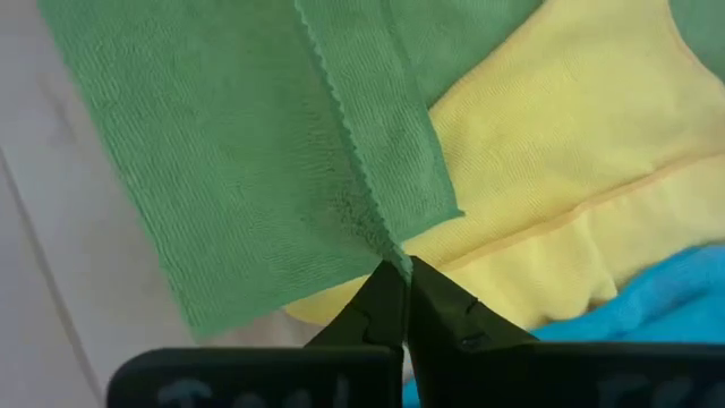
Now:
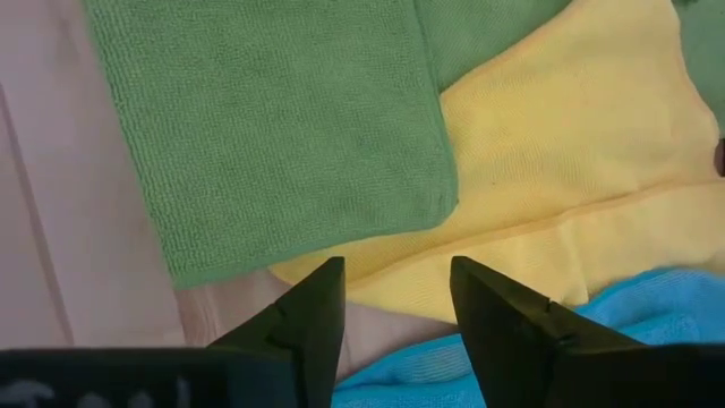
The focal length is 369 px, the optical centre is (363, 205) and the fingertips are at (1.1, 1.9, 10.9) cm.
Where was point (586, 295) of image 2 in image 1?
[614, 287]
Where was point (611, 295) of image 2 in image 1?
[640, 284]
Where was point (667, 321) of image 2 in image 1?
[708, 303]
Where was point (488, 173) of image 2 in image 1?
[491, 179]
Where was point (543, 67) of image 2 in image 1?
[532, 64]
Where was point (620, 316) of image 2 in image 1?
[654, 304]
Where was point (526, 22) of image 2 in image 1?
[506, 23]
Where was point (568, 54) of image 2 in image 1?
[555, 47]
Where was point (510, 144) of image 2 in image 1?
[508, 146]
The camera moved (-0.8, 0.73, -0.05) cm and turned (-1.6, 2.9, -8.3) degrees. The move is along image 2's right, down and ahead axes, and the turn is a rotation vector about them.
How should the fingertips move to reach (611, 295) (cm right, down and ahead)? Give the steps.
In image 1: (640, 284)
Lens distortion: small, but the shift is too small to rely on once the turn is undone
Depth ~ 24.5 cm
Right of the camera = (x - centre x) * depth / focal length = (611 - 363) * 24.5 / 369 = 16.5 cm
Down from the camera = (y - centre y) * depth / focal length = (295 - 205) * 24.5 / 369 = 6.0 cm
Offset = (right, down, depth) - fingertips = (16.5, 6.0, 24.5) - (1.1, 1.9, 10.9) = (15.4, 4.1, 13.6) cm
Is that point where the fingertips would close? no
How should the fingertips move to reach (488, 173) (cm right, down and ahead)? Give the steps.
In image 1: (491, 179)
Lens distortion: small
With the camera's turn undone = (491, 179) rotated by (1.6, -2.9, 8.3) degrees = (474, 186)
Disparity in x = 474 - 488 = -14 px
Pixels from centre = 474 - 363 = 111 px
Depth = (focal length * move right - pixels from centre * move ahead) / disparity = (369 * (-0.8) - 111 * (-0.05)) / (-14) = (-295.2 - (-5.55)) / (-14) = -289.65 / (-14) = 20.7 cm
Right of the camera = (x - centre x) * depth / focal length = (488 - 363) * 20.7 / 369 = 7.0 cm
Down from the camera = (y - centre y) * depth / focal length = (173 - 205) * 20.7 / 369 = -1.8 cm
Offset = (right, down, depth) - fingertips = (7.0, -1.8, 20.7) - (1.1, 1.9, 10.9) = (5.9, -3.7, 9.8) cm
Is that point where the fingertips would close? no
